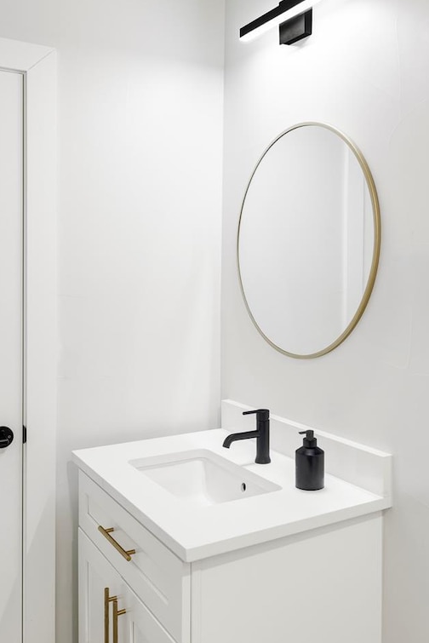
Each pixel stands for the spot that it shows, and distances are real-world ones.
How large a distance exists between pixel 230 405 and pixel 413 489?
81 centimetres

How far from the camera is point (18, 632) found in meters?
1.77

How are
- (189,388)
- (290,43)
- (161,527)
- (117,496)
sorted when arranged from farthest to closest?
1. (189,388)
2. (290,43)
3. (117,496)
4. (161,527)

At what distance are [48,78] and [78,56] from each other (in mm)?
136

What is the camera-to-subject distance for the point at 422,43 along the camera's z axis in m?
1.30

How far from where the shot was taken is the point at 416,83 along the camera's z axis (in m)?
1.31

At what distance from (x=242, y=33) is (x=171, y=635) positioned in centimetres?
170

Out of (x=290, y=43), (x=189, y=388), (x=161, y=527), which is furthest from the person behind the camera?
(x=189, y=388)

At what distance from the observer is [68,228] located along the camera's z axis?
6.01 ft

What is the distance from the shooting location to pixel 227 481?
5.58ft

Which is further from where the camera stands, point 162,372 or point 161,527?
point 162,372

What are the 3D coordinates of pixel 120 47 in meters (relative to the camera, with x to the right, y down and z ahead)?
(-0.30, -0.88, 1.91)

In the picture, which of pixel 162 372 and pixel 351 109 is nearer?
pixel 351 109

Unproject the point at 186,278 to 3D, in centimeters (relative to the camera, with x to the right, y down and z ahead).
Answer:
(-10, -15, 204)

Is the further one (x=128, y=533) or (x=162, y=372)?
(x=162, y=372)

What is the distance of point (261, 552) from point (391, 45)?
1.21 meters

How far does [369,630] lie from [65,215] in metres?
1.45

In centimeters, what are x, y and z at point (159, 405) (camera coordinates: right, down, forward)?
(-19, 29, 200)

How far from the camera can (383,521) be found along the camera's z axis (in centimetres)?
139

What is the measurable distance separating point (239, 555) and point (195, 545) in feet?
0.40

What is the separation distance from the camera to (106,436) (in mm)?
1908

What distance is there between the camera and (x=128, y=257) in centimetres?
193

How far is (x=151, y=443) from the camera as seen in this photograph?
188 cm
